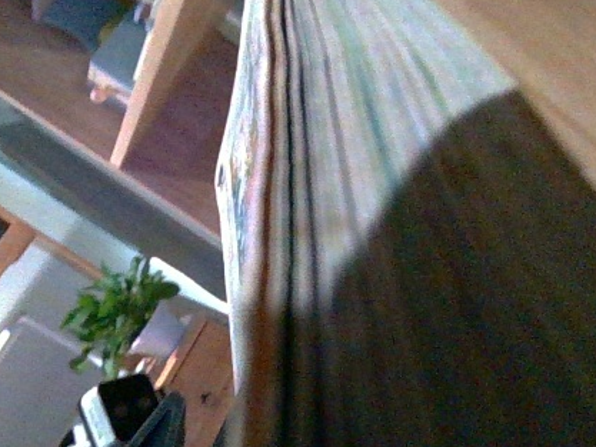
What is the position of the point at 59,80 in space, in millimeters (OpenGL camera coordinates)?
(-368, 221, -858)

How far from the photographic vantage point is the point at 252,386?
78 mm

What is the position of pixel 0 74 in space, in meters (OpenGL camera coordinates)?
(-0.450, 0.226, -0.833)

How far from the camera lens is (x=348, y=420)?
0.247 ft

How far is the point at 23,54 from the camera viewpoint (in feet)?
2.781

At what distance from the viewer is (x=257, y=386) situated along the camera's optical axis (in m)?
0.078

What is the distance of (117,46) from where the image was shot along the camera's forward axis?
0.787 m

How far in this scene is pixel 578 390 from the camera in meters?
0.085

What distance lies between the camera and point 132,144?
2.682 feet

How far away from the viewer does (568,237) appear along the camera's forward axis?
99 millimetres

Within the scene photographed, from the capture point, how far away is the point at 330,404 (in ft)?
0.249
